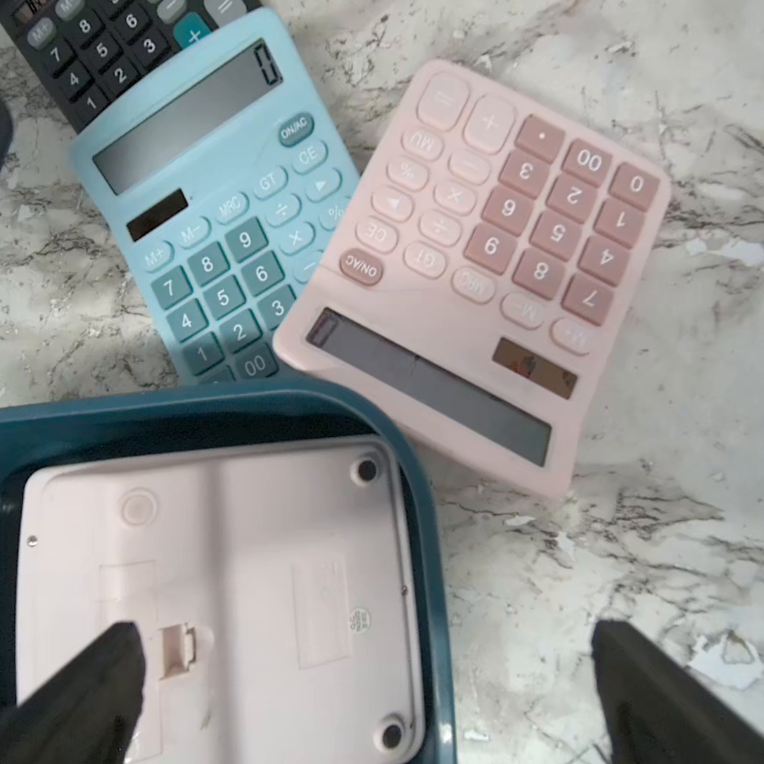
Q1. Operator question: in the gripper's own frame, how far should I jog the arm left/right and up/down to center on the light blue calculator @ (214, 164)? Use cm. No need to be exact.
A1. Left: 7 centimeters and up: 8 centimeters

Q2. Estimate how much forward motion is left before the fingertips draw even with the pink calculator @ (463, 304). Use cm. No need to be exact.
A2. 12 centimeters

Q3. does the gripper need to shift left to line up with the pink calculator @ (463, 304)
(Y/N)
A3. N

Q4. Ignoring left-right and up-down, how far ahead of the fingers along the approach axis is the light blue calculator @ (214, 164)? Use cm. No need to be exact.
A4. 17 centimeters

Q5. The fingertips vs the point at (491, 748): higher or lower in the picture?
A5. Higher

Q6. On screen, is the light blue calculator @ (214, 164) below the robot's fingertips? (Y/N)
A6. N

